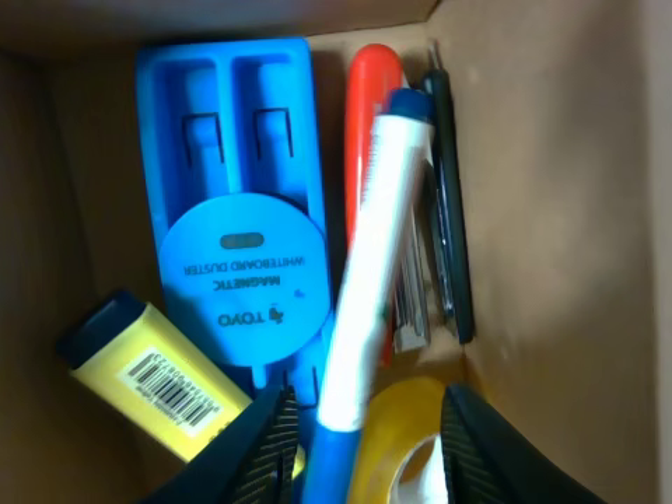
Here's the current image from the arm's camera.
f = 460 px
Which is closer: point (x=300, y=293), point (x=646, y=195)?

point (x=646, y=195)

Point (x=331, y=409) from point (x=602, y=417), distance? (in centimetres)

7.1

Tell me by how much point (x=359, y=455) is farther from the camera than point (x=592, y=367). (in centimetres)

5.2

how much further back is point (x=331, y=409) compared to point (x=602, y=417)
(in centimetres)

3.9

Give the depth of point (x=17, y=234) relative to the camera. (in centimetres)

13.2

Estimate the distance that separates point (x=17, y=234) and point (x=300, y=293). (in centimetres)

8.1

